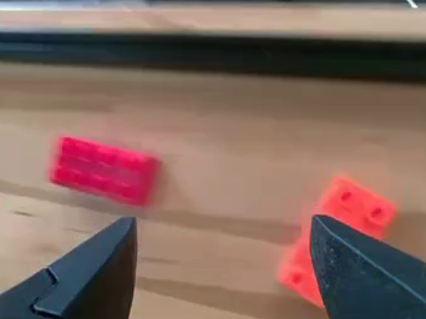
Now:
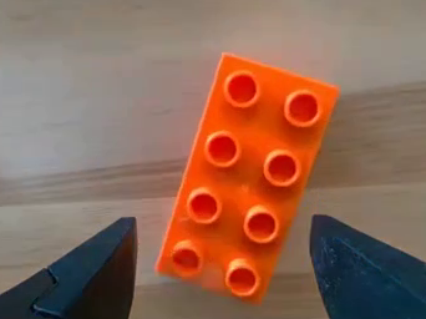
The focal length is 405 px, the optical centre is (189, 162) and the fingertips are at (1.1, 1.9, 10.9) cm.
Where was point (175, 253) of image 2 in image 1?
[293, 271]
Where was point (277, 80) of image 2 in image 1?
[365, 196]
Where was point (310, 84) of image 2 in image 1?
[382, 202]
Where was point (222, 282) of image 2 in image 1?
[314, 295]
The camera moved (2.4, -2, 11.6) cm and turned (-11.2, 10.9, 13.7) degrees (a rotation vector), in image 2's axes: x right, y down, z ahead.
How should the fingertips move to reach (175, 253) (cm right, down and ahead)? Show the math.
Match in image 1: (293, 271)
Lens distortion: small
Without the rotation = (293, 271) rotated by (11.2, -10.9, -13.7) degrees = (225, 171)
Parallax in y = 171 - 253 = -82 px
Pixels from centre = 171 - 162 = 9 px
Depth = (focal length * move down - pixels from centre * move ahead) / parallax = (405 * (-2) - 9 * 11.6) / (-82) = (-810 - 104.4) / (-82) = -914.4 / (-82) = 11.2 cm
Right of the camera = (x - centre x) * depth / focal length = (175 - 189) * 11.2 / 405 = -0.4 cm
Down from the camera = (y - centre y) * depth / focal length = (253 - 162) * 11.2 / 405 = 2.5 cm
Offset = (right, down, depth) - fingertips = (-0.4, 2.5, 11.2) - (1.1, 1.9, 10.9) = (-1.5, 0.6, 0.3) cm
Is that point where the fingertips would close? yes
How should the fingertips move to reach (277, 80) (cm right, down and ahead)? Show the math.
Match in image 1: (365, 196)
Lens distortion: small
Without the rotation = (365, 196) rotated by (11.2, -10.9, -13.7) degrees = (275, 86)
Parallax in y = 86 - 80 = 6 px, too small to triangulate
Depth ~ 10.6 cm
Right of the camera = (x - centre x) * depth / focal length = (277 - 189) * 10.6 / 405 = 2.3 cm
Down from the camera = (y - centre y) * depth / focal length = (80 - 162) * 10.6 / 405 = -2.1 cm
Offset = (right, down, depth) - fingertips = (2.3, -2.1, 10.6) - (1.1, 1.9, 10.9) = (1.2, -4.0, -0.3) cm
Is that point where the fingertips would close? no
